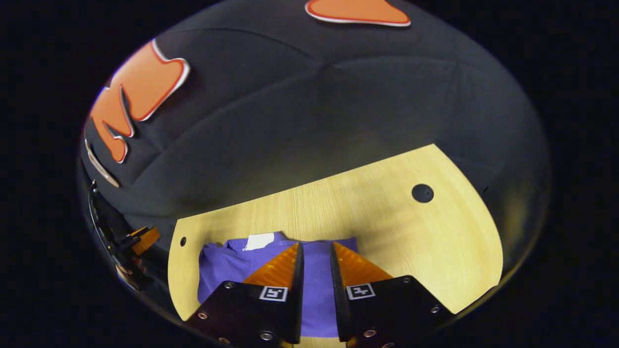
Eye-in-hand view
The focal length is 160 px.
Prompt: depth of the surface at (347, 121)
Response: The depth is 26.2 cm.

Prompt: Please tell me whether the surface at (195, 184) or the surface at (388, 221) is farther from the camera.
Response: The surface at (195, 184) is deeper.

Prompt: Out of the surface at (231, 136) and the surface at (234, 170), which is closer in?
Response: the surface at (231, 136)

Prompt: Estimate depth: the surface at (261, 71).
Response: The depth is 15.6 cm.

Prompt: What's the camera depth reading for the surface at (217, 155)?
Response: 26.9 cm.

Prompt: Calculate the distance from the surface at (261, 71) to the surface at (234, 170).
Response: 23.6 cm

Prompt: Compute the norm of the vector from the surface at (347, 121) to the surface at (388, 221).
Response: Best guess: 23.7 cm.

